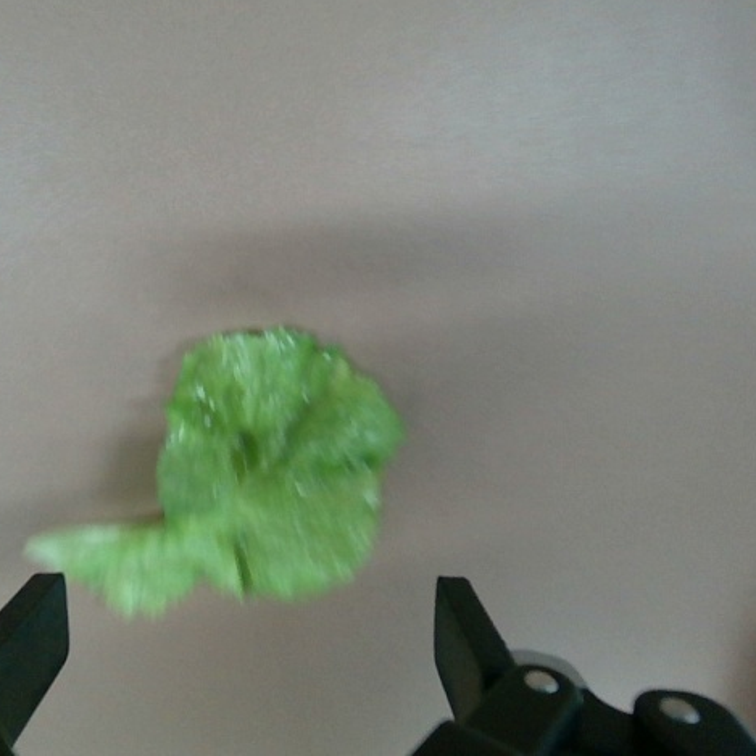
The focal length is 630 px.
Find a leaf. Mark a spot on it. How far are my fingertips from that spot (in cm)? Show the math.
Where the fingertips would meet: at (251, 612), depth ≈ 16.4 cm
Leaf: at (279, 442), depth ≈ 27.6 cm
Forward = object depth - fingertip depth = 27.6 - 16.4 = 11.2 cm
Right of the fingertips ≈ 0.6 cm
Down from the fingertips ≈ -3.3 cm
Distance = √(forward² + right² + down²) = √(11.2² + 0.6² + (-3.3)²) = 11.7 cm
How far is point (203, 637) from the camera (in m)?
0.30
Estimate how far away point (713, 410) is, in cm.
33.4
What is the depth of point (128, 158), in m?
0.25
